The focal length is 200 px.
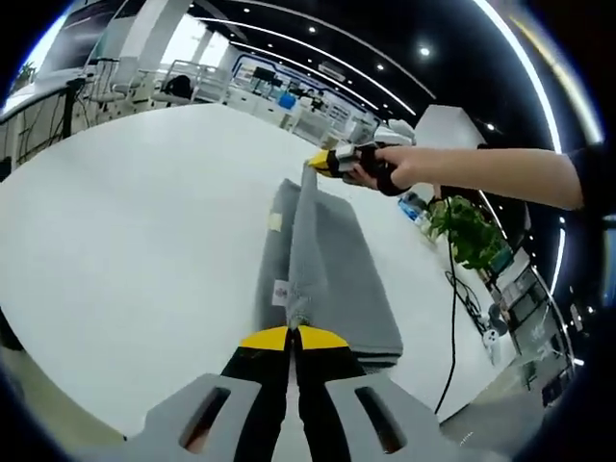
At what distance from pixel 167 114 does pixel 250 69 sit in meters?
6.122

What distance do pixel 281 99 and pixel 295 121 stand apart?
952 mm

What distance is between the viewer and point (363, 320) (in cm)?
20.6

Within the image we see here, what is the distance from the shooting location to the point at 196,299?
0.509 ft

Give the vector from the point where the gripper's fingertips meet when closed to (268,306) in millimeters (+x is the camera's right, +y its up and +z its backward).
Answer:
(-28, -18, -58)

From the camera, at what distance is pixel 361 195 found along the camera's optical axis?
70.1cm

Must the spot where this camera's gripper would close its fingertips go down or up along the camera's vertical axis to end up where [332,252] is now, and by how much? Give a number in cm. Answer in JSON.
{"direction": "up", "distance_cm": 2.4}

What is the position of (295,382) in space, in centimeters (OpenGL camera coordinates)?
(-0.4, -12.6, -14.0)

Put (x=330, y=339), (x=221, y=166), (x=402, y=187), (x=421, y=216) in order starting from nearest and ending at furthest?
(x=330, y=339) → (x=402, y=187) → (x=221, y=166) → (x=421, y=216)

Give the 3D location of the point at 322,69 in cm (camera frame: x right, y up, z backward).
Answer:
(65.4, 488.2, -457.7)

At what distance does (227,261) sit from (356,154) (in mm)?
245

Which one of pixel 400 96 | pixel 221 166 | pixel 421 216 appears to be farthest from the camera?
pixel 400 96

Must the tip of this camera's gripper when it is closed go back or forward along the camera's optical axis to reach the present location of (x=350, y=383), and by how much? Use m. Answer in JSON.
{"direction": "back", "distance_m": 0.070}

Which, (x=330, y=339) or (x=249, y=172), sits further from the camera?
(x=249, y=172)

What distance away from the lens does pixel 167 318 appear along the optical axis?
0.127m

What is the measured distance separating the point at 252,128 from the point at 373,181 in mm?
610

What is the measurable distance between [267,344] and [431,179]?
0.874ft

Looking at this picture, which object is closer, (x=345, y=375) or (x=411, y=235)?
(x=345, y=375)

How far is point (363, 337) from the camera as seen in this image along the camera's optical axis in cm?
18.6

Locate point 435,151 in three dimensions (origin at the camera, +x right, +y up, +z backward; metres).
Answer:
(0.181, 0.111, -0.214)

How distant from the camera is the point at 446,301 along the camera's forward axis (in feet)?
1.411

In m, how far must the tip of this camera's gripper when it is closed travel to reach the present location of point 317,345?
0.041

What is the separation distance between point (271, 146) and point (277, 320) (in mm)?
582

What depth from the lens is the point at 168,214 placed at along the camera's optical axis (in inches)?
8.09

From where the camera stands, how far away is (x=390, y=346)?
18.5cm

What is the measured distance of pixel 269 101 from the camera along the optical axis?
89.82 inches

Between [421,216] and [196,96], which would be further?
[196,96]
